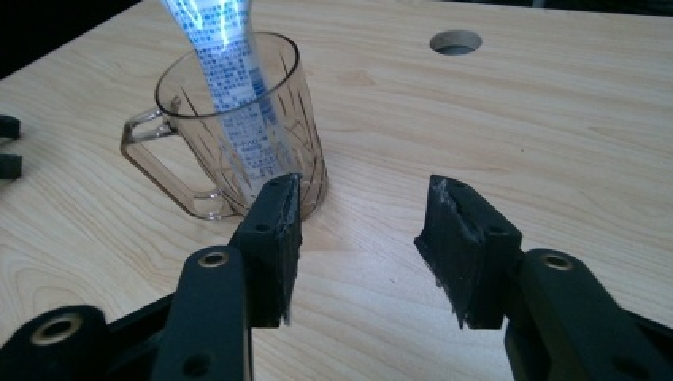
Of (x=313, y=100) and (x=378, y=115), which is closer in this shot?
(x=378, y=115)

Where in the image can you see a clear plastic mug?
(238, 132)

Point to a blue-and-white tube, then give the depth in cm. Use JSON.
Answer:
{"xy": [230, 72], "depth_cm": 17.1}

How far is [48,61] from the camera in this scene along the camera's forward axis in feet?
1.61

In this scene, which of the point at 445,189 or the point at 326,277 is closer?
the point at 445,189

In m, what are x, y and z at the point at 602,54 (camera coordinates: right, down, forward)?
(0.227, -0.115, 0.292)

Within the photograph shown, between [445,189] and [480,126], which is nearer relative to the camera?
[445,189]

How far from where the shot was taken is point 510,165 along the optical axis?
23.4cm

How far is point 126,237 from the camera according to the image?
25.2 cm

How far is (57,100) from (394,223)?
0.43 m

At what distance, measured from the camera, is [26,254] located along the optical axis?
25.9cm

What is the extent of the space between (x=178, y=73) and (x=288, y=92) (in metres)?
0.07

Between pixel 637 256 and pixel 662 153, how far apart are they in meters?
0.09

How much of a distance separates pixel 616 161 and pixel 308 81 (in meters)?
0.26

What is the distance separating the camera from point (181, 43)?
17.83 inches

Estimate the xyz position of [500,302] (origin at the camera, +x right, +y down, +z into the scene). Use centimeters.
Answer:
(3.7, 2.5, 7.7)

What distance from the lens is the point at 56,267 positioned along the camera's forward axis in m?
0.24

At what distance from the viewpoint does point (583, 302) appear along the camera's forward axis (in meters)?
0.06

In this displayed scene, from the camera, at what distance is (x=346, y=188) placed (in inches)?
9.66
